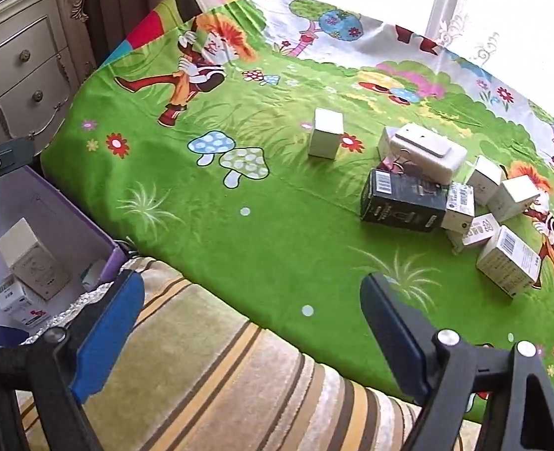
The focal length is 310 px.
Prompt: Depth to the point at (47, 60), please.
Response: 47.8 cm

Prompt: Could you estimate how far the point at (358, 33) is from the camera?
Response: 54.0 cm

Prompt: For the point at (309, 25) and the point at (314, 426), whose distance to the camera is larger?
Response: the point at (309, 25)

Prompt: Depth of the point at (229, 208) from the viewer?
Response: 29.7 cm

Prompt: Tell me the distance between the camera and the point at (215, 415).
Response: 13.6 cm

Prompt: I need the actual distance from the point at (215, 415) to the point at (229, 208), not the on-screen one.
Response: 19.9 cm

Prompt: From where this photo was taken, how far away is the point at (395, 156)?
Response: 31.6 cm

